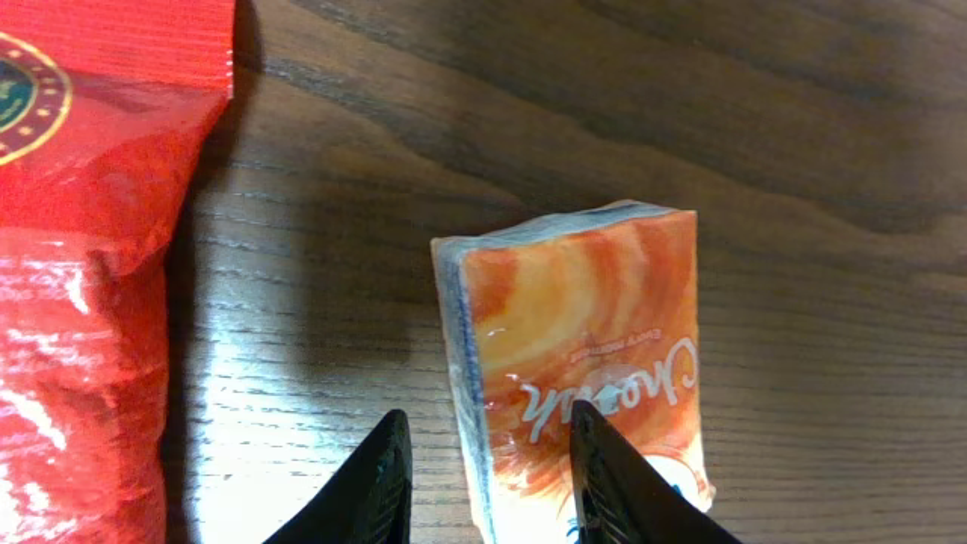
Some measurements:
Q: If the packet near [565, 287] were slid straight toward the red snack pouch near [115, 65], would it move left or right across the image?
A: Left.
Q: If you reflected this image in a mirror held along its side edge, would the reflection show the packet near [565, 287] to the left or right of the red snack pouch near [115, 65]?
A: Left.
